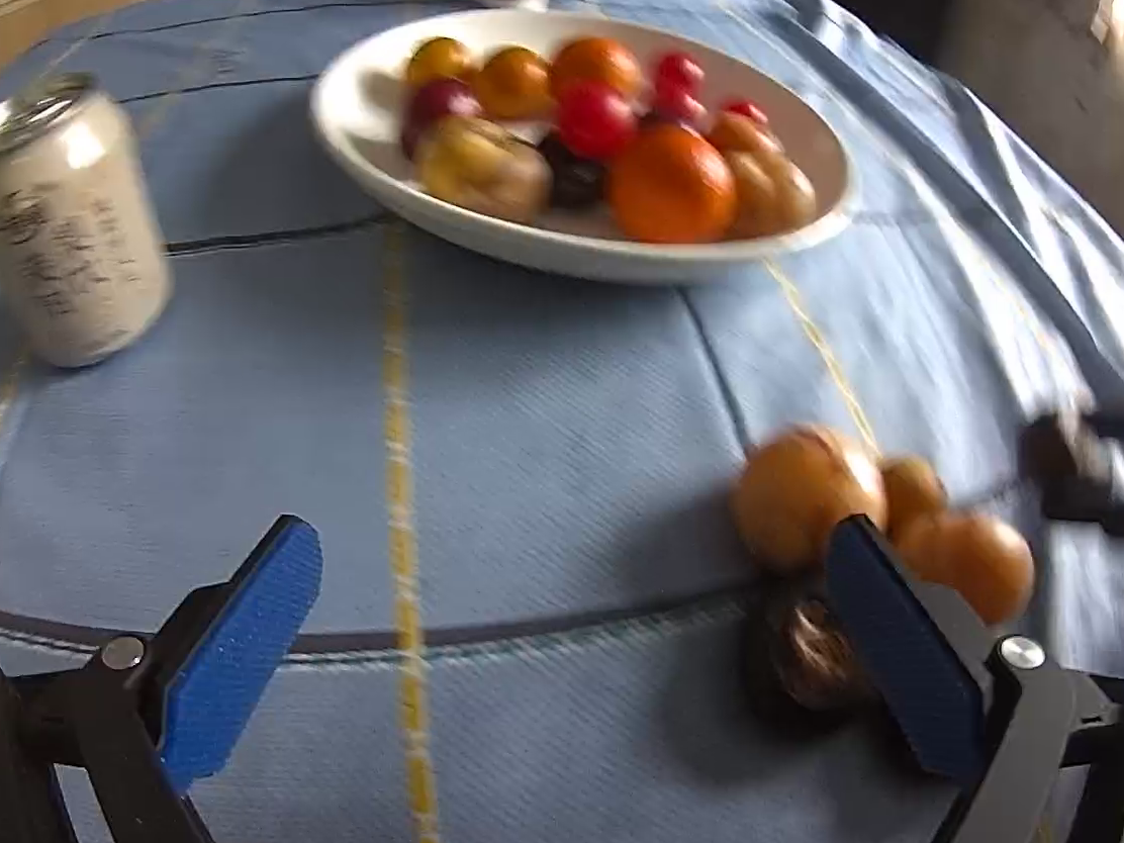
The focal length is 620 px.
> Planning a pinch grasp: is the red tomato located at (594, 114) narrower than the 0.5 in finger gap? True or false?
False
> In this picture, how far from the camera is the white bowl in inches? Number only.
10.8
> The red tomato located at (594, 114) is how far from the camera in inches? Number only.
8.9
